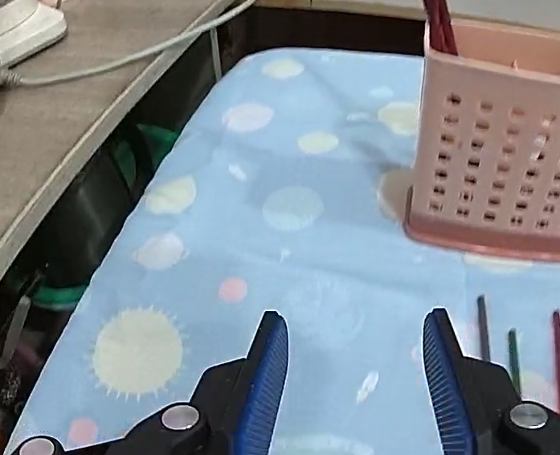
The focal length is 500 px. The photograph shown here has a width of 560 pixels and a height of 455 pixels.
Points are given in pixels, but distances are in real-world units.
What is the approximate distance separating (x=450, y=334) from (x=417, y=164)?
8.71 inches

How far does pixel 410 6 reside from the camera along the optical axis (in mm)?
558

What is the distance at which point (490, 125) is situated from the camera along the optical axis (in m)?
0.262

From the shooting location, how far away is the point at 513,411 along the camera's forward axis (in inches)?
2.90

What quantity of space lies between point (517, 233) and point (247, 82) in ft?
1.073

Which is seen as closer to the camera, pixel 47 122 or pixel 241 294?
pixel 241 294

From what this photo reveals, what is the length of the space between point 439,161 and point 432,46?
7.3 centimetres

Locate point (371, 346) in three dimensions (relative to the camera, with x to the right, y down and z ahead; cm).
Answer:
(5.4, 7.3, 29.2)

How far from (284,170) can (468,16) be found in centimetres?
33.6

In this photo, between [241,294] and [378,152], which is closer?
[241,294]

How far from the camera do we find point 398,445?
248mm

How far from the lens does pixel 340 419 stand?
0.863 feet

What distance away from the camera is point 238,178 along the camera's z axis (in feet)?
1.333

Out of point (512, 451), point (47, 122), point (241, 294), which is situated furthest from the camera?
point (47, 122)

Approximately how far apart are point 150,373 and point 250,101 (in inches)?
11.58

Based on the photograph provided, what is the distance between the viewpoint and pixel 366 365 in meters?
0.284

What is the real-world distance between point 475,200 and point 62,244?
18.33 inches

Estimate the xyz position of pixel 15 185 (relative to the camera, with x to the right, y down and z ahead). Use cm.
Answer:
(-19.7, -2.7, 32.8)

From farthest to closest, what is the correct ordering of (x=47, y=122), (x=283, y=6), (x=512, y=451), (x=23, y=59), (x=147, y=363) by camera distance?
1. (x=283, y=6)
2. (x=23, y=59)
3. (x=47, y=122)
4. (x=147, y=363)
5. (x=512, y=451)

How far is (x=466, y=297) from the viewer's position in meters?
0.306

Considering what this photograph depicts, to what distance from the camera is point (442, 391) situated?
0.318ft

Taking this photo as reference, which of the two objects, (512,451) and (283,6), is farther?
(283,6)

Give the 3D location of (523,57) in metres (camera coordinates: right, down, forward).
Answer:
(0.157, -0.111, 0.280)
